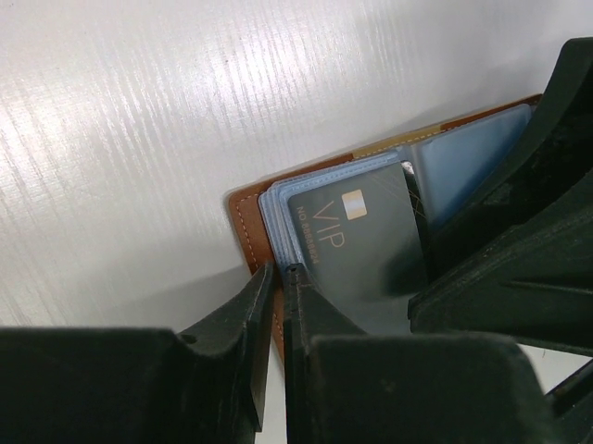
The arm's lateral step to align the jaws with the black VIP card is 32mm to the right.
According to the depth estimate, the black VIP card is 155mm from the camera.
